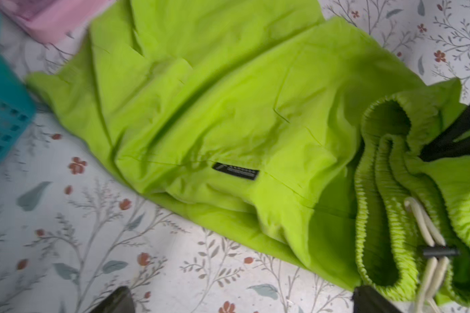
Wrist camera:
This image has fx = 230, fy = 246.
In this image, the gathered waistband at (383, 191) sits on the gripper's right.
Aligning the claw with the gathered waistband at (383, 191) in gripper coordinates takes 13 cm right and 2 cm down.
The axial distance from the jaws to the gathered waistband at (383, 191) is 11 cm.
